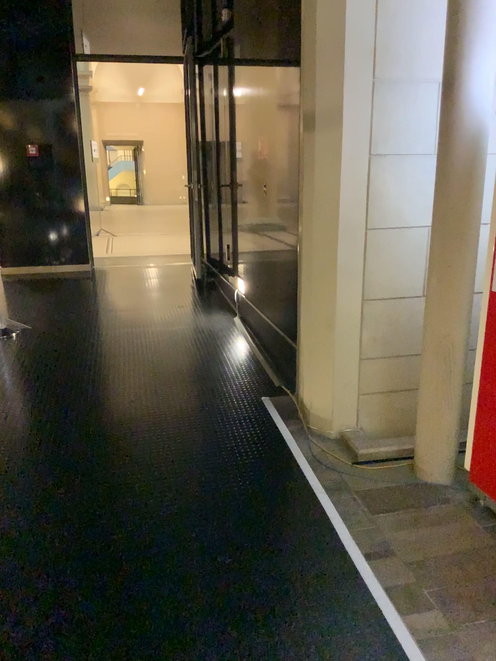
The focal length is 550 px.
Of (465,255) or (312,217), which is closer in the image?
(465,255)

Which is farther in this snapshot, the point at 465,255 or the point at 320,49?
the point at 320,49

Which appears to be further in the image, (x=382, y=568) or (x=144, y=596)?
(x=382, y=568)

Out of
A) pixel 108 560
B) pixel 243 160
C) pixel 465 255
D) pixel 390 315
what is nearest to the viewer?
pixel 108 560

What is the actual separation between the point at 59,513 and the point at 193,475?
0.65 metres

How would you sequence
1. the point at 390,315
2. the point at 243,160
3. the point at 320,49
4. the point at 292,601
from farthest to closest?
the point at 243,160, the point at 390,315, the point at 320,49, the point at 292,601

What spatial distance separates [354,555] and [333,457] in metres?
0.94

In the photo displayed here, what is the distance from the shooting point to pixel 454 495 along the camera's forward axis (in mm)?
2736

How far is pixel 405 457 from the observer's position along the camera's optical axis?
10.1 feet

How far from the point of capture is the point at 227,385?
371 centimetres

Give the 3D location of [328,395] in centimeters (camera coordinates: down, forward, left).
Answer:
(43, 326, -48)

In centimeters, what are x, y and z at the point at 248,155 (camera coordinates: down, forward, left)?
(-127, 413, -1)

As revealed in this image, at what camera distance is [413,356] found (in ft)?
10.9

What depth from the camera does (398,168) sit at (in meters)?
3.00

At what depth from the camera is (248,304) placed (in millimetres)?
4816

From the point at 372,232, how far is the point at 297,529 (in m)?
1.64

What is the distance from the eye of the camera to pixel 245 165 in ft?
13.7

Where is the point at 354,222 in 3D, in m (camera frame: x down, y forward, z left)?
(-0.56, 3.03, -0.59)

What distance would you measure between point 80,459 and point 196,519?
79 centimetres

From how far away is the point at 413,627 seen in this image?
1942 mm

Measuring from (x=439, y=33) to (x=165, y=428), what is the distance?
8.54 ft

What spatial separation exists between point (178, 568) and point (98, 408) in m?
1.48

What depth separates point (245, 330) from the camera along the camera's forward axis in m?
4.69
